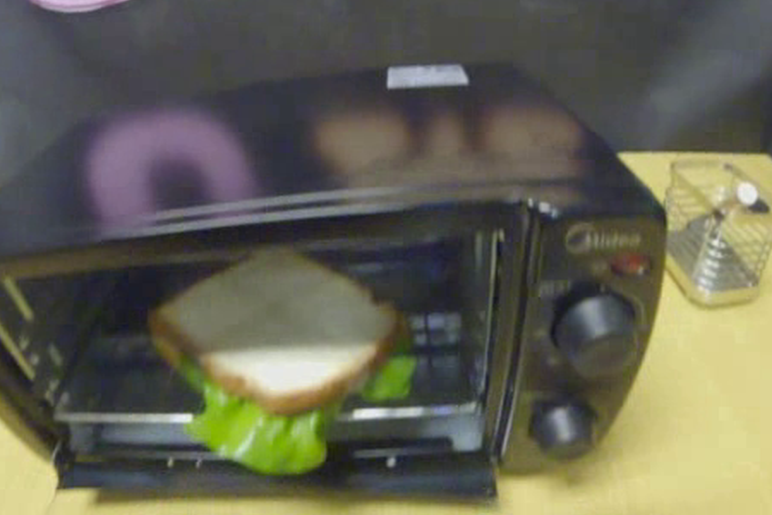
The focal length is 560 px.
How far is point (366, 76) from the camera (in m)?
0.33
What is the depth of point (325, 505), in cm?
32.0
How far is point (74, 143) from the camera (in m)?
0.31
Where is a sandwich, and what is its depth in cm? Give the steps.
Position in the image: (278, 354)
Opposite edges: (202, 402), (391, 308)
Size in the image = √((391 - 202)² + (402 - 308)²) = 211 px
Real size ≈ 10.9 cm
Distance = focal length × real size / size in the image = 560 × 10.9 / 211 = 28.9 cm
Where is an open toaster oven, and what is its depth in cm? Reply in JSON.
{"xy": [580, 261], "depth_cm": 19.3}
